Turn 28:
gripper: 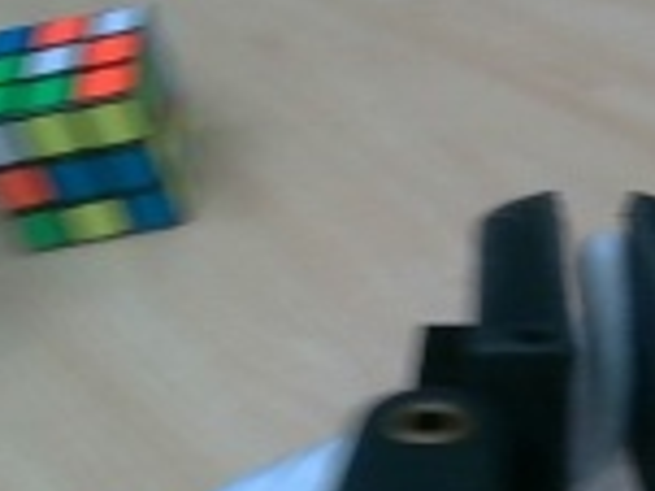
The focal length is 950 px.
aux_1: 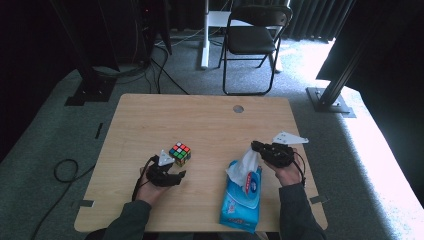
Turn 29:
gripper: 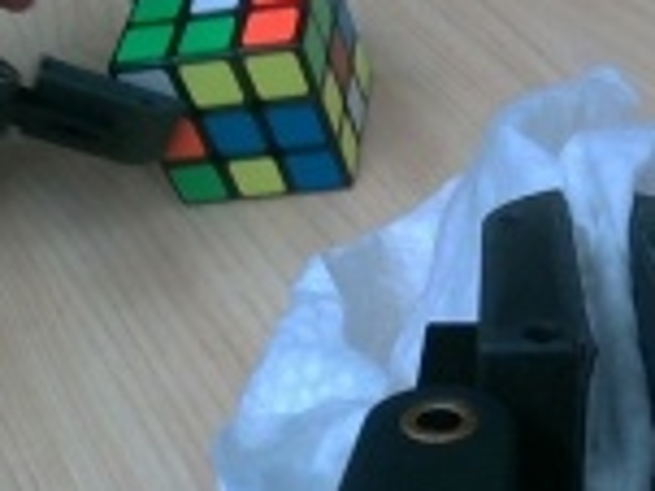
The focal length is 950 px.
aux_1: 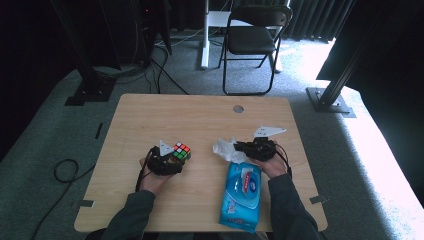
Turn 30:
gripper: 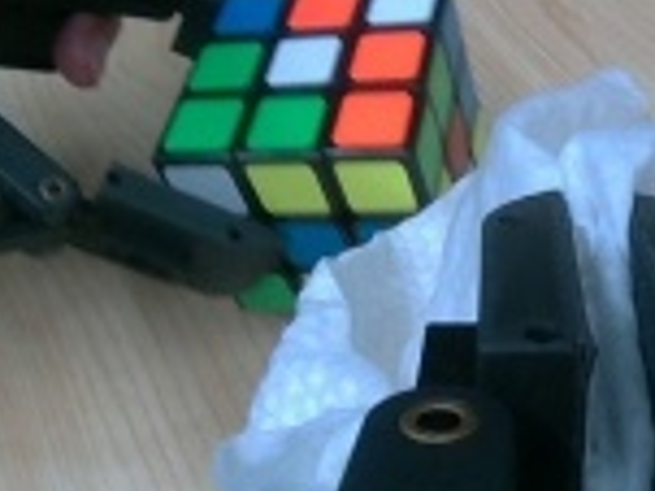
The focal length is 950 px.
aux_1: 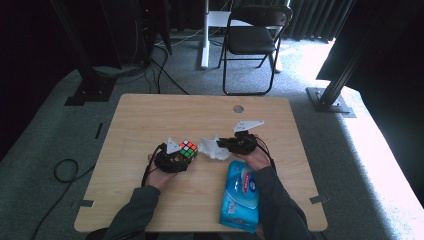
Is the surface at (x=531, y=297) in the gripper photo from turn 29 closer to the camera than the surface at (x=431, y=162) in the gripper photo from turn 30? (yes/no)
yes

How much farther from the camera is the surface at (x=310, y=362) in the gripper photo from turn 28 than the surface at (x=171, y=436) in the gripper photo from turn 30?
44 mm

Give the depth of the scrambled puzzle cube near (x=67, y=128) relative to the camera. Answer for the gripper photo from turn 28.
313 mm

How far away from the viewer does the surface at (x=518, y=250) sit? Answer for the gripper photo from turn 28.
93 mm

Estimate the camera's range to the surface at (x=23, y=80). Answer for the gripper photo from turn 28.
322 mm

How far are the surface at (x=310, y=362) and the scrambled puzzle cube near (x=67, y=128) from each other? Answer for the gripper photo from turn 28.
107 mm

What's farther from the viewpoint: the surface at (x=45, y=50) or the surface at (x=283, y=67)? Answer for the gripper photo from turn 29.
the surface at (x=45, y=50)

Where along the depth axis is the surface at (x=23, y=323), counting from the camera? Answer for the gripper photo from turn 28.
325 mm

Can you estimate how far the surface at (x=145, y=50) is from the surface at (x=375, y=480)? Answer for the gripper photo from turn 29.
223 mm

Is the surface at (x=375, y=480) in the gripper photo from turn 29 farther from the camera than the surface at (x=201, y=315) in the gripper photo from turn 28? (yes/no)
no

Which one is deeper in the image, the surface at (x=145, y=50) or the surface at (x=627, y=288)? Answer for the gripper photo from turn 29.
the surface at (x=145, y=50)

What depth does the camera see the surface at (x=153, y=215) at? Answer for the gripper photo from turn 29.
314 mm

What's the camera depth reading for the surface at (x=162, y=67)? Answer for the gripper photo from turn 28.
355 mm

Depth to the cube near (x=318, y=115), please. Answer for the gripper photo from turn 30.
194 mm

